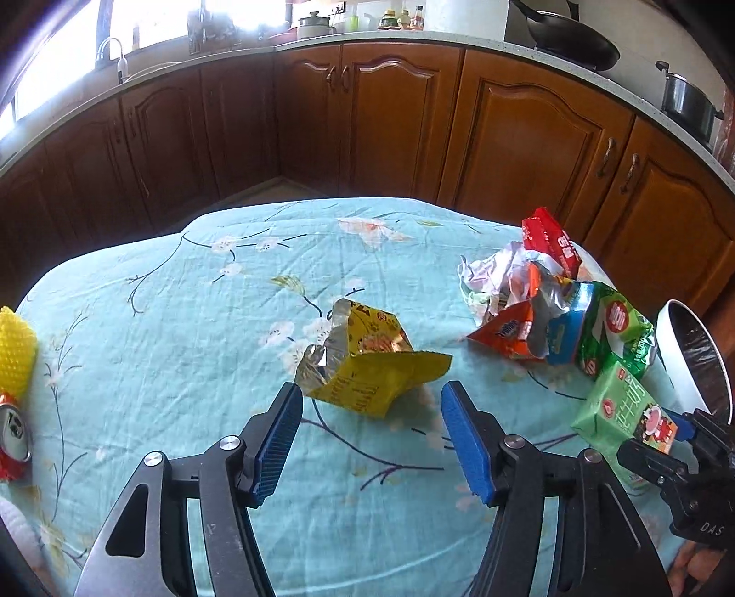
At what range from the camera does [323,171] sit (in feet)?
3.505

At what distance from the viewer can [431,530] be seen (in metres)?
0.110

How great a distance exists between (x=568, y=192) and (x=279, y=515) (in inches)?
30.87

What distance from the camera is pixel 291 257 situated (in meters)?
0.229

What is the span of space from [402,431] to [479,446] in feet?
0.250

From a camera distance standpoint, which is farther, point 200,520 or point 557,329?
point 557,329

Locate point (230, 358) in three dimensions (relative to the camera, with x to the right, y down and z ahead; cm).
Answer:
(-9.1, 2.8, 16.6)

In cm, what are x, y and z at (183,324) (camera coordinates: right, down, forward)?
(-14.0, 0.8, 17.8)

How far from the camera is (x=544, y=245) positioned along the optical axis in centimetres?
18.1

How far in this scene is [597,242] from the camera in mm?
542

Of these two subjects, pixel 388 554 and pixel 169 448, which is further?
pixel 169 448

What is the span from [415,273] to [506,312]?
100 mm

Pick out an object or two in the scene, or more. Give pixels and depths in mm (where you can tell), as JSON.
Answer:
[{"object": "yellow foam net", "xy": [16, 349]}, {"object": "red can", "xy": [14, 436]}, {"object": "carton", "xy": [620, 409]}, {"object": "torn yellow snack wrapper", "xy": [368, 363], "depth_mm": 126}, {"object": "teal floral tablecloth", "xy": [184, 322], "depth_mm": 179}]

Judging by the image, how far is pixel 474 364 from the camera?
17.6cm

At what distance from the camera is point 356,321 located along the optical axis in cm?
14.0

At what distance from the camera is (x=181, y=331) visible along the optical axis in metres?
0.174

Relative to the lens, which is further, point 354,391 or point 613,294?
point 613,294

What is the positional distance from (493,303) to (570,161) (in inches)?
24.49
